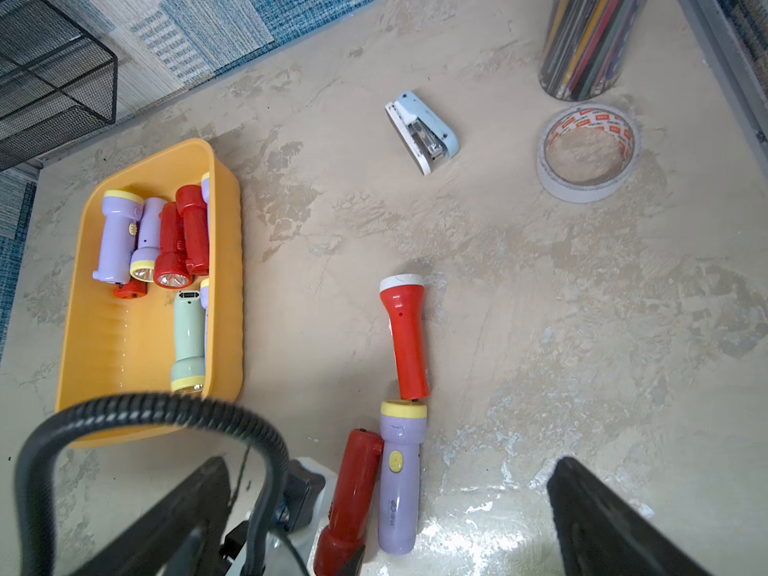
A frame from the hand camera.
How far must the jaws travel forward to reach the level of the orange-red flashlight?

Looking down the gripper's axis, the fingertips are behind the orange-red flashlight by 21.6 centimeters.

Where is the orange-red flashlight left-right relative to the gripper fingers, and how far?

The left-right offset of the orange-red flashlight with respect to the end effector is 1.2 centimeters to the right.

